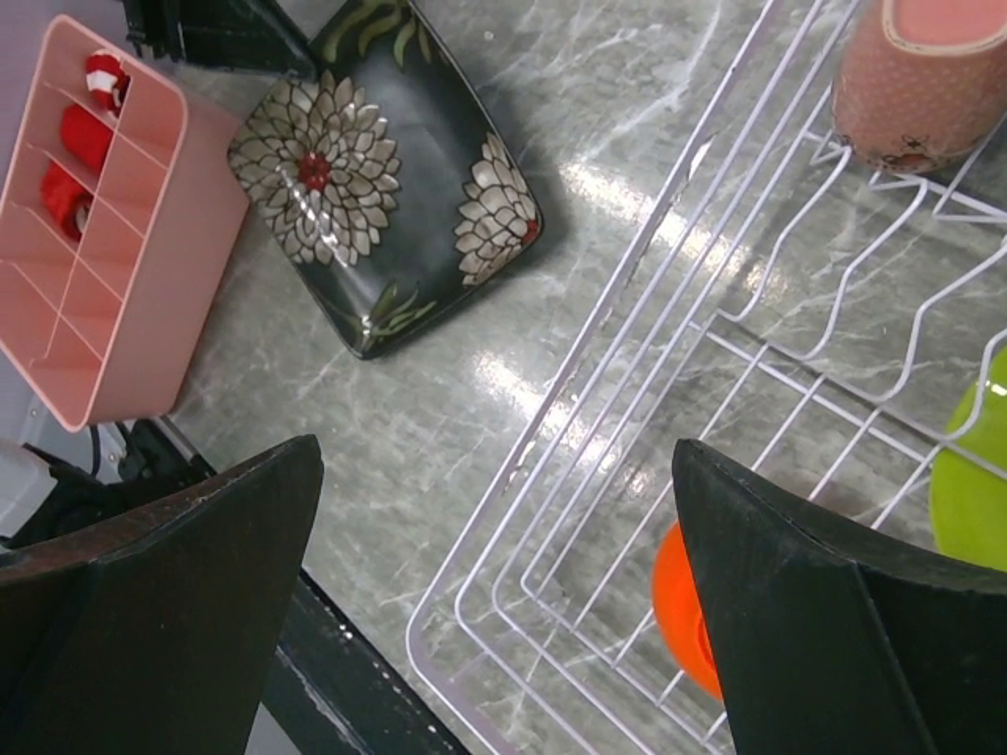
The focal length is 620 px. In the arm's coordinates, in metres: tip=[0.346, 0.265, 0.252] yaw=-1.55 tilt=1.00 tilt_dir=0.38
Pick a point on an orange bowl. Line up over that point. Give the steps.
Orange bowl: pixel (677, 601)
Where the gripper would land: (709, 417)
Error right in the picture ≈ -0.001 m
Error up in the picture ≈ -0.086 m
Picture right, in the arm's axes = (cos(yaw), sin(yaw)) = (cos(-1.55), sin(-1.55)) = (0.021, -1.000)
Picture up, in the arm's axes = (-sin(yaw), cos(yaw)) = (1.000, 0.021)
Move = error right · picture right + error up · picture up = -0.001 · (0.021, -1.000) + (-0.086) · (1.000, 0.021) = (-0.086, -0.001) m
Goal = tip + move = (0.346, 0.265) + (-0.086, -0.001) = (0.260, 0.264) m
Length of the move = √((-0.086)² + (-0.001)²) = 0.086 m
Lined up before moving (within 0.02 m)? 0.086 ≥ 0.02, so no
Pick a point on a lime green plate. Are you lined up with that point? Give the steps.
Lime green plate: pixel (966, 494)
Where the gripper would land: (709, 417)
Error right in the picture ≈ 0.116 m
Error up in the picture ≈ -0.029 m
Picture right, in the arm's axes = (cos(yaw), sin(yaw)) = (cos(-1.55), sin(-1.55)) = (0.021, -1.000)
Picture up, in the arm's axes = (-sin(yaw), cos(yaw)) = (1.000, 0.021)
Move = error right · picture right + error up · picture up = 0.116 · (0.021, -1.000) + (-0.029) · (1.000, 0.021) = (-0.027, -0.117) m
Goal = tip + move = (0.346, 0.265) + (-0.027, -0.117) = (0.319, 0.148) m
Length of the move = √((-0.027)² + (-0.117)²) = 0.120 m
Lined up (within 0.02 m)? 0.120 ≥ 0.02, so no
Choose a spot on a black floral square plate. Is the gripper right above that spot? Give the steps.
Black floral square plate: pixel (379, 172)
Where the gripper would land: (709, 417)
Error right in the picture ≈ -0.202 m
Error up in the picture ≈ 0.162 m
Picture right, in the arm's axes = (cos(yaw), sin(yaw)) = (cos(-1.55), sin(-1.55)) = (0.021, -1.000)
Picture up, in the arm's axes = (-sin(yaw), cos(yaw)) = (1.000, 0.021)
Move = error right · picture right + error up · picture up = -0.202 · (0.021, -1.000) + 0.162 · (1.000, 0.021) = (0.158, 0.205) m
Goal = tip + move = (0.346, 0.265) + (0.158, 0.205) = (0.504, 0.470) m
Length of the move = √(0.158² + 0.205²) = 0.259 m
Lined up (within 0.02 m)? 0.259 ≥ 0.02, so no
